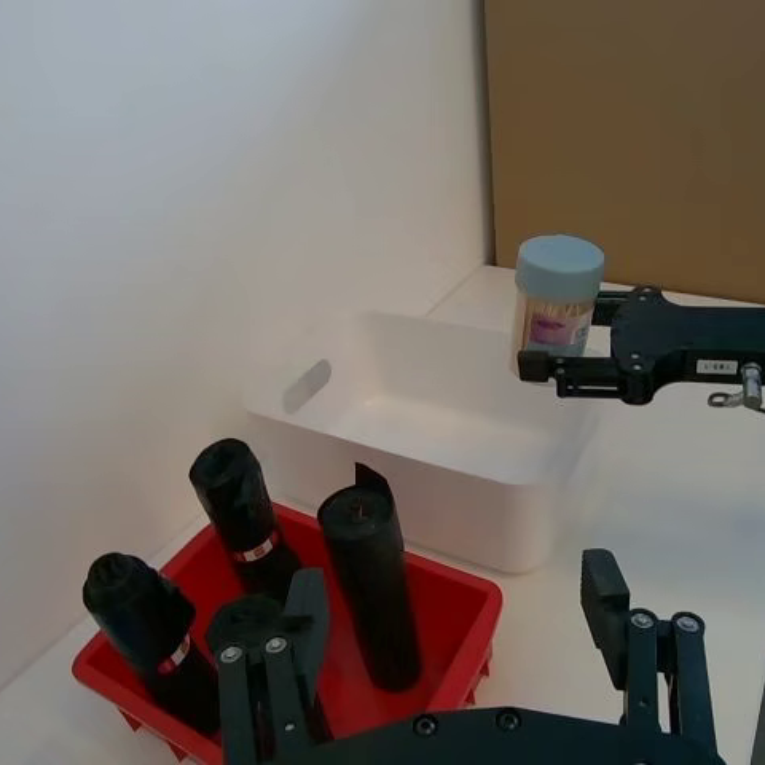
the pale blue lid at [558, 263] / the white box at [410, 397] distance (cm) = 38
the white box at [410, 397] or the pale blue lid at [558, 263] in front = pale blue lid
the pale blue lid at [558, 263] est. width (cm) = 5
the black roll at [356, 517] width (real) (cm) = 4
